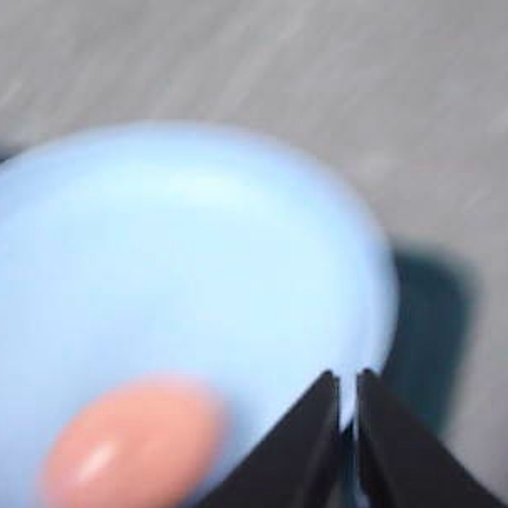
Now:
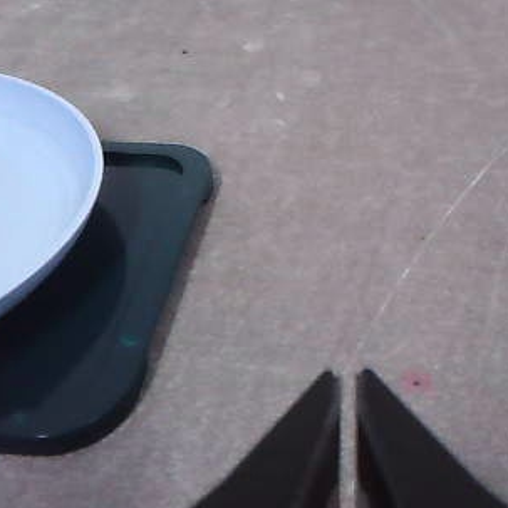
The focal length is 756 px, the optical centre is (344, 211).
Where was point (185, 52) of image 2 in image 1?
[440, 117]
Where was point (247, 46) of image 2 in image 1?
[502, 114]
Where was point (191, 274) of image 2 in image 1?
[460, 413]
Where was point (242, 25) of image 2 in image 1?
[496, 85]
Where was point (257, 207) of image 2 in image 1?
out of view
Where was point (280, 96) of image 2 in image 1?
out of view
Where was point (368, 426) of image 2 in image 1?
on the gripper
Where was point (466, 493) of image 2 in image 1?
on the gripper
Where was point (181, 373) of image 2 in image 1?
out of view
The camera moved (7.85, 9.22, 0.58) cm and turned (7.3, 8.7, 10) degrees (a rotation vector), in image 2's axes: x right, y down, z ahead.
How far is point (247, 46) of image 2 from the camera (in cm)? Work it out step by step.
Match in image 1: (502, 114)
Lens distortion: small
With the camera's turn undone = (502, 114) rotated by (-7.3, -8.7, -10) degrees = (374, 196)
Disparity in y = 196 - 46 = 150 px
Pixels from centre = 196 - 211 = -15 px
Depth = (focal length * move down - pixels from centre * move ahead) / disparity = (756 * 9.22 - (-15) * 0.58) / 150 = (6970.32 - (-8.7)) / 150 = 6979.02 / 150 = 46.5 cm
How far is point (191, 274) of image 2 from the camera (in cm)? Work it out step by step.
Match in image 1: (460, 413)
Lens distortion: small
With the camera's turn undone = (460, 413) rotated by (-7.3, -8.7, -10) degrees = (390, 502)
Disparity in y = 502 - 274 = 228 px
Pixels from centre = 502 - 211 = 291 px
Depth = (focal length * move down - pixels from centre * move ahead) / disparity = (756 * 9.22 - 291 * 0.58) / 228 = (6970.32 - 168.78) / 228 = 6801.54 / 228 = 29.8 cm
